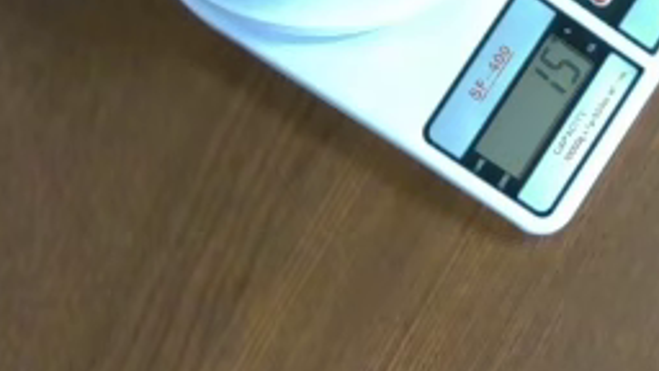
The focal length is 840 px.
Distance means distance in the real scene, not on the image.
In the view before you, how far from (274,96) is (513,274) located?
0.116 metres

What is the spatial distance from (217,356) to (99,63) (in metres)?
0.123

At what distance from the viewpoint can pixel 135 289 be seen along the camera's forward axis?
1.124ft

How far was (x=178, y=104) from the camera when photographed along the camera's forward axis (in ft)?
1.150

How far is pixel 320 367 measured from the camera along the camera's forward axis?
1.059ft

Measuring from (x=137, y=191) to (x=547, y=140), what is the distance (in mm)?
159

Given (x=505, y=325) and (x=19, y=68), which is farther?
(x=19, y=68)

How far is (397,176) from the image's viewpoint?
32.9 centimetres

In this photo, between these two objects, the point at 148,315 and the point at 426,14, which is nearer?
the point at 426,14

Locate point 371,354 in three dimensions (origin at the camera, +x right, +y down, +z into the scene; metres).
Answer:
(0.016, 0.064, 0.320)

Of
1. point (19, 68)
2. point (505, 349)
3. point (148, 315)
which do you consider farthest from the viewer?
point (19, 68)

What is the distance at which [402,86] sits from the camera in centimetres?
30.9

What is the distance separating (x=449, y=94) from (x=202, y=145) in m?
0.100

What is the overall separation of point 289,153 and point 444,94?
6.7 cm

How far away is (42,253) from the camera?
1.156ft

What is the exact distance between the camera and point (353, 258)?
327 millimetres

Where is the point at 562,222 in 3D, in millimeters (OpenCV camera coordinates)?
(85, 13, 299)

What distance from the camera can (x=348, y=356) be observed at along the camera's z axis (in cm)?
32.1

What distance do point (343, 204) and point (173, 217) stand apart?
0.065m

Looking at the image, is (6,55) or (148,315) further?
(6,55)

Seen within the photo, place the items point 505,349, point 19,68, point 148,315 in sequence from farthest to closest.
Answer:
1. point 19,68
2. point 148,315
3. point 505,349

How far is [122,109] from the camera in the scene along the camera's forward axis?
35.5 centimetres

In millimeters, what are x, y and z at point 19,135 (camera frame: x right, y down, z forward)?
(-116, -18, 362)
